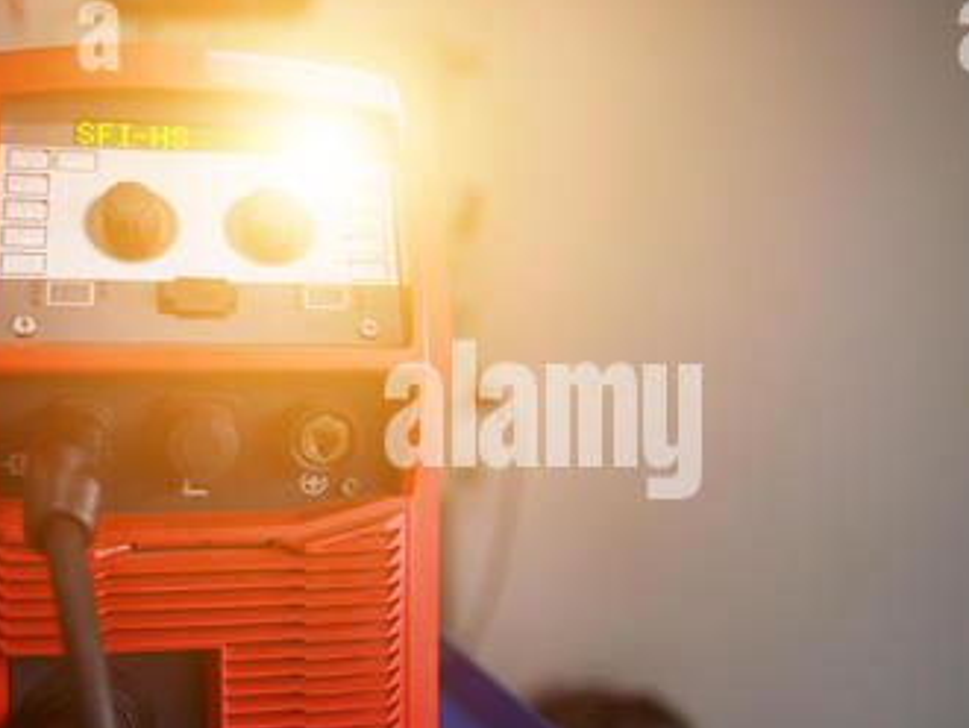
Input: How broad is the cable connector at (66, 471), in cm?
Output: 2.9
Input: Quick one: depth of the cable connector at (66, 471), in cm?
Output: 55.1
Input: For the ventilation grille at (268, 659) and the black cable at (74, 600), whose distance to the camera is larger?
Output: ventilation grille
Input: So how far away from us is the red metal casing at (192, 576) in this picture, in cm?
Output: 59.7
